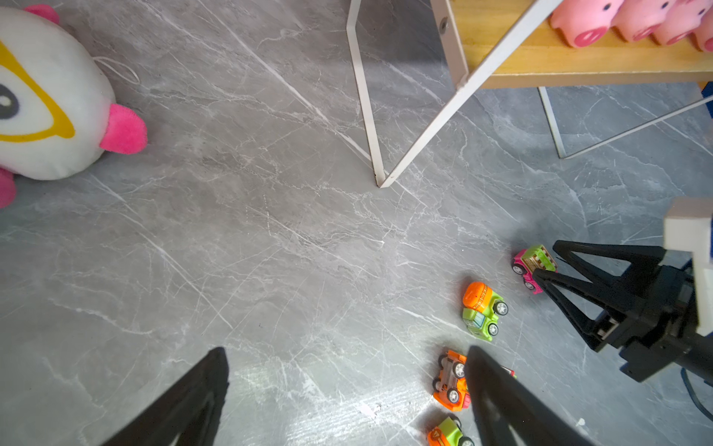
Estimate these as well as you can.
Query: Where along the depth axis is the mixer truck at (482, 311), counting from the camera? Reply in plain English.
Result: Roughly 263mm from the viewpoint.
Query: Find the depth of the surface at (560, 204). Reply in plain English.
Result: Close to 342mm.
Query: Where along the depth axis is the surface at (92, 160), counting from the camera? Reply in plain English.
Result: 211mm from the camera.
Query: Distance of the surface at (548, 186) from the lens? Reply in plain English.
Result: I'd say 344mm.
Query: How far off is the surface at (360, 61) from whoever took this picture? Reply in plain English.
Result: 315mm.
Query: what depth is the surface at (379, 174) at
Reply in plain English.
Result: Somewhere near 291mm.
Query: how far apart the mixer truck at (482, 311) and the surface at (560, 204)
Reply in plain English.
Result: Roughly 201mm in a straight line.
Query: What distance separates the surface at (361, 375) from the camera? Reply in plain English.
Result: 248mm or so.
